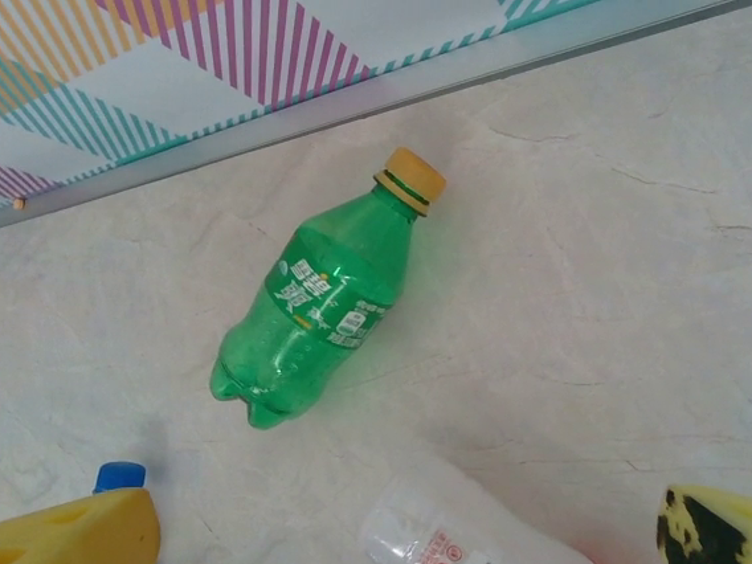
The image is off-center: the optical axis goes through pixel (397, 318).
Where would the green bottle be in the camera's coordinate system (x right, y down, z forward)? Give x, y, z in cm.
-3.1, -0.2, 23.4
